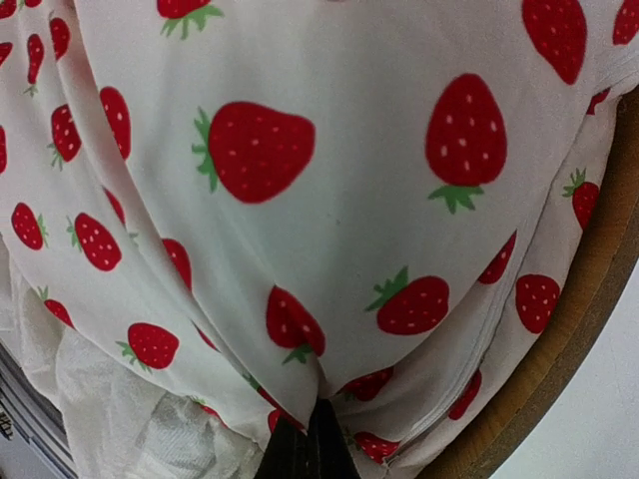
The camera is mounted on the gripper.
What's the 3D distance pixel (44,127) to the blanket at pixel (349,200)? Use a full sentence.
The segment joining pixel (44,127) and the blanket at pixel (349,200) has a length of 10.2 centimeters.

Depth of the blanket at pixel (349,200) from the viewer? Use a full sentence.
By my estimate, the blanket at pixel (349,200) is 7.5 centimeters from the camera.

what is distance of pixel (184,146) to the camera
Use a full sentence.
Pixel (184,146) is at a depth of 7.4 centimeters.

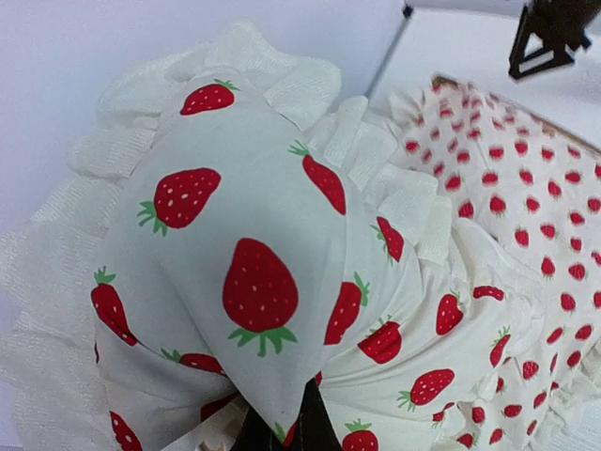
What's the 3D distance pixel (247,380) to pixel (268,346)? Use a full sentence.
The segment joining pixel (247,380) and pixel (268,346) has a length of 1.1 centimeters.

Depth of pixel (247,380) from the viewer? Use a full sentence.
By my estimate, pixel (247,380) is 7.4 centimeters from the camera.

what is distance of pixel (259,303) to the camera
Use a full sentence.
Pixel (259,303) is at a depth of 7.6 centimeters.

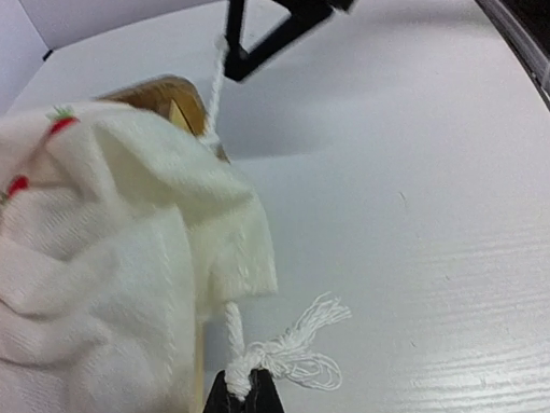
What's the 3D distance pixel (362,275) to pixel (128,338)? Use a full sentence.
The segment joining pixel (362,275) and pixel (128,338) has a length of 13.7 centimeters.

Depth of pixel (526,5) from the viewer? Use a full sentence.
By my estimate, pixel (526,5) is 30.6 centimeters from the camera.

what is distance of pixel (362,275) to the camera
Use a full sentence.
Pixel (362,275) is at a depth of 21.2 centimeters.

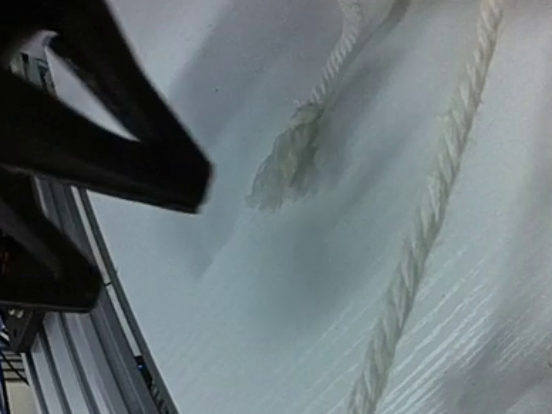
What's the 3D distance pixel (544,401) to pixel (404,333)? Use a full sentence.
The segment joining pixel (544,401) and pixel (404,333) has a length of 4.6 centimeters.

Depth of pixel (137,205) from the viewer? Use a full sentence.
By my estimate, pixel (137,205) is 24.6 centimeters from the camera.

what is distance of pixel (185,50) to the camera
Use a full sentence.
Pixel (185,50) is at a depth of 24.7 centimeters.

